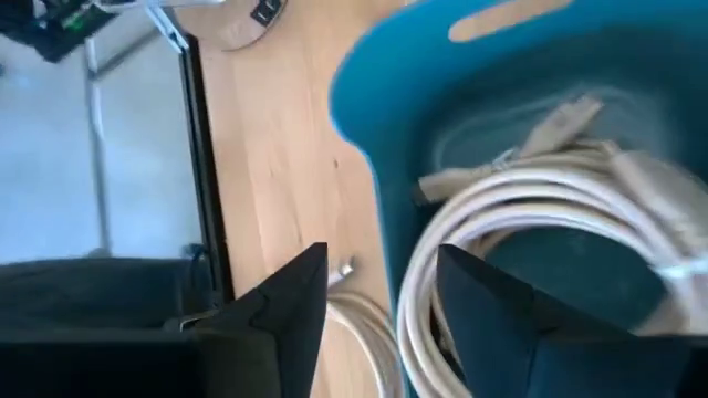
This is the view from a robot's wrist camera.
Up or down in image to aim the jaws at the blue bin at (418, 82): up
the blue bin depth (from camera): 20.5 centimetres
the blue bin left or right of hand: right
